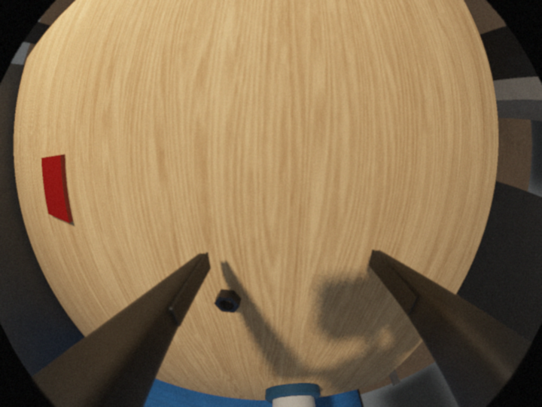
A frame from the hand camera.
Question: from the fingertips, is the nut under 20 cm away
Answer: Yes

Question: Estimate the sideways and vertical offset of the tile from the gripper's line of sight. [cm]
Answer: left: 20.4, then up: 3.5

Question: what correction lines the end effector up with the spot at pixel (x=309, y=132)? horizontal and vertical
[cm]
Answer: right: 0.8, then up: 6.7

